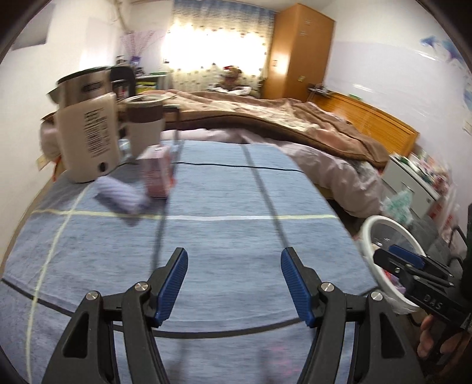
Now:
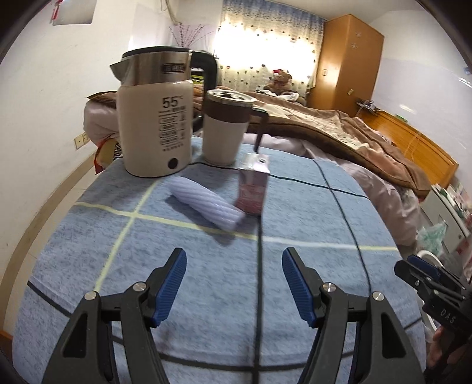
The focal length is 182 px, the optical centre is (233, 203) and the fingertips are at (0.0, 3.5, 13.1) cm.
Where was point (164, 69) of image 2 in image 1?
[84, 89]
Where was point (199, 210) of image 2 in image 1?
[114, 200]
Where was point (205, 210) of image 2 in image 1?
[117, 200]
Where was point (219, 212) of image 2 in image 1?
[124, 199]
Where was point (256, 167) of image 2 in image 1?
[150, 156]
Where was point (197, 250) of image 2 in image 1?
[110, 232]
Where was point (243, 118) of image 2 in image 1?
[156, 116]
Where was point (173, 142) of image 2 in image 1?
[99, 148]
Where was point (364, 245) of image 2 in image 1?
[284, 215]
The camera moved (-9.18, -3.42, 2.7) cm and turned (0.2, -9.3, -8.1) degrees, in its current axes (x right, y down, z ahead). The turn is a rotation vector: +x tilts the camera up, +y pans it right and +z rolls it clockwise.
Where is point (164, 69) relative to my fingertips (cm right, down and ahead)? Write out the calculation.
Same point in image 1: (84, 89)
Lens distortion: too large to triangulate
Depth by eye: about 19.1 cm
Right of the camera: about -9.7 cm
Down from the camera: about -18.8 cm
Offset = (right, down, depth) - fingertips = (-9.7, -18.8, 19.1) - (0.0, 3.5, 13.1) = (-9.7, -22.3, 6.0) cm
Is that point where the fingertips would close? no
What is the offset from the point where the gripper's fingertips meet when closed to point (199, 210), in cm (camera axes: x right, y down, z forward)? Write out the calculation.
Same point in image 1: (114, 200)
Lens distortion: too large to triangulate
Depth by eye: about 22.4 cm
Right of the camera = (x - centre x) * depth / focal length = (199 - 233) * 22.4 / 182 = -4.2 cm
Down from the camera = (y - centre y) * depth / focal length = (210 - 203) * 22.4 / 182 = 0.9 cm
Offset = (right, down, depth) - fingertips = (-4.2, 0.9, 22.4) - (0.0, 3.5, 13.1) = (-4.2, -2.6, 9.3) cm
Is that point where the fingertips would close? no
